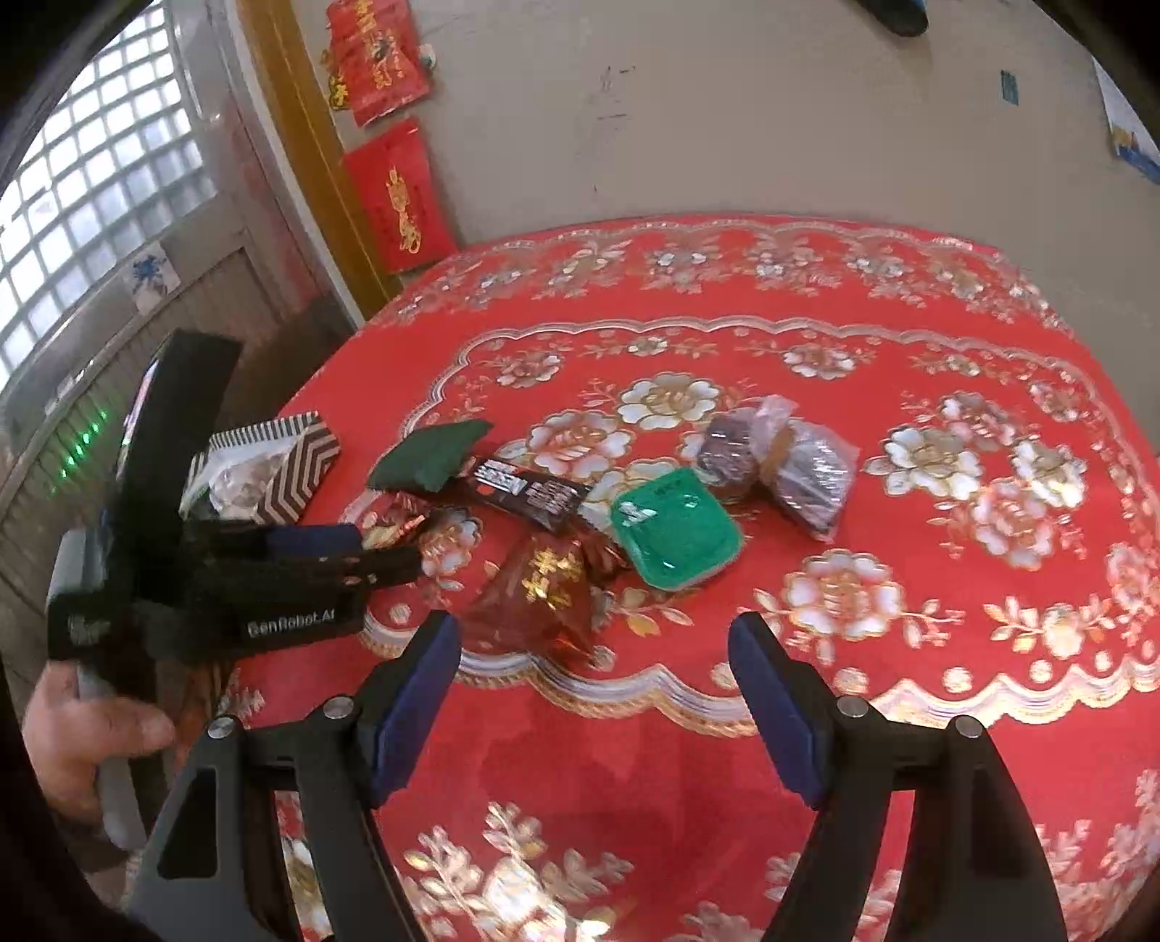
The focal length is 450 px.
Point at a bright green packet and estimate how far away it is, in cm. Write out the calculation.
Position in the image: (674, 531)
Edges: (631, 557), (718, 503)
Span in the image = √((718 - 631)² + (557 - 503)²) = 102 px
True span ≈ 4.3 cm
Depth = focal length × true span / span in the image = 450 × 4.3 / 102 = 19.0 cm
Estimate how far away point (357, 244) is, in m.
0.609
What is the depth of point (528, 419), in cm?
27.4
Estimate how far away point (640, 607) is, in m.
0.179
